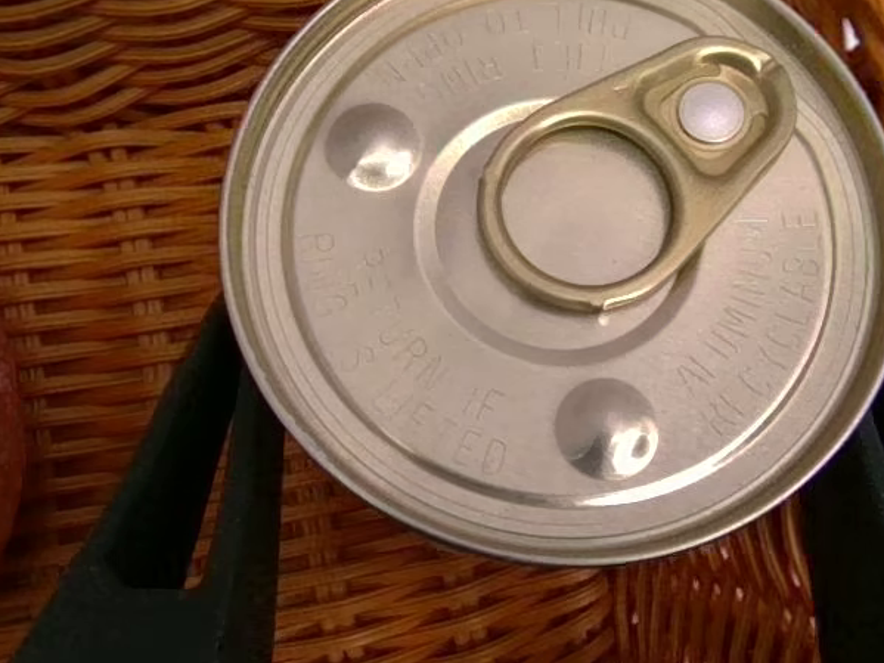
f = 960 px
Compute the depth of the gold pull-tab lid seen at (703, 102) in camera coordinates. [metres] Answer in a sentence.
The gold pull-tab lid seen at (703, 102) sits 0.095 m from the camera.
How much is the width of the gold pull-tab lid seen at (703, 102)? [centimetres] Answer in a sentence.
The true width of the gold pull-tab lid seen at (703, 102) is 1.9 cm.
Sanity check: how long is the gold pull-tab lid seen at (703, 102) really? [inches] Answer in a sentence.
In the real world, the longest dimension of the gold pull-tab lid seen at (703, 102) is about 1.3 in.
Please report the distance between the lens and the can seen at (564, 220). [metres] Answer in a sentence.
The camera sees the can seen at (564, 220) at a depth of 0.093 m.
